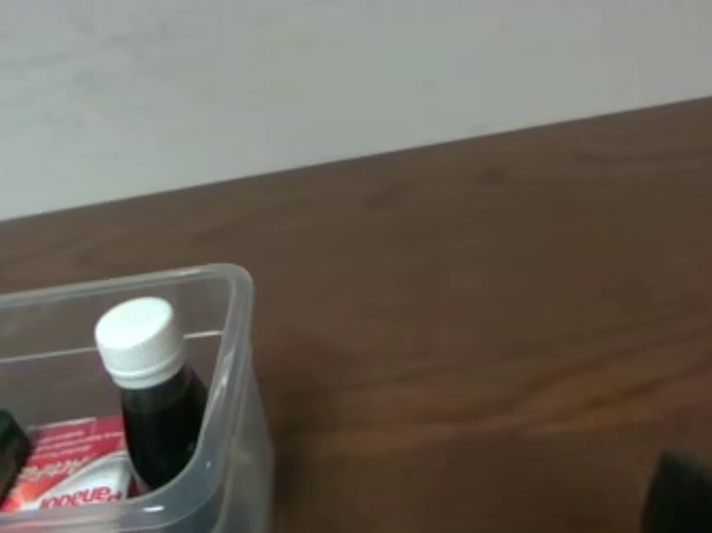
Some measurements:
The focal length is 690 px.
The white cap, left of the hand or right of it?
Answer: left
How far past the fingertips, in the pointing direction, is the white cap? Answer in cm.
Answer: 12.9 cm
